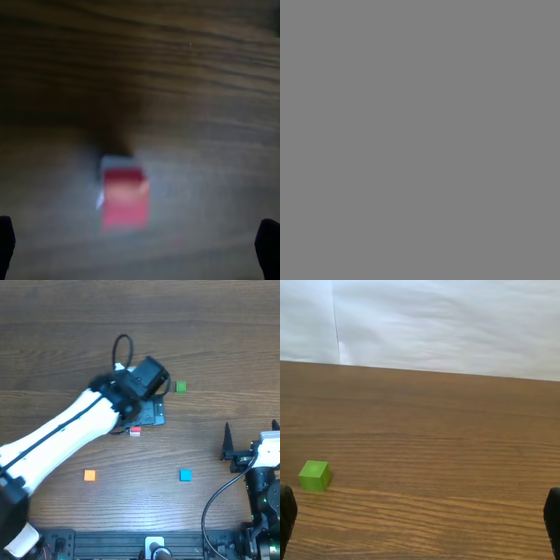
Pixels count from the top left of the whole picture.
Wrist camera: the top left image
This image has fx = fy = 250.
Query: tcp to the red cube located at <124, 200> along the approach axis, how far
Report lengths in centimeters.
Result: 4.3 centimeters
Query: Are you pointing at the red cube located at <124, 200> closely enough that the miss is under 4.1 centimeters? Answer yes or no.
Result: Yes
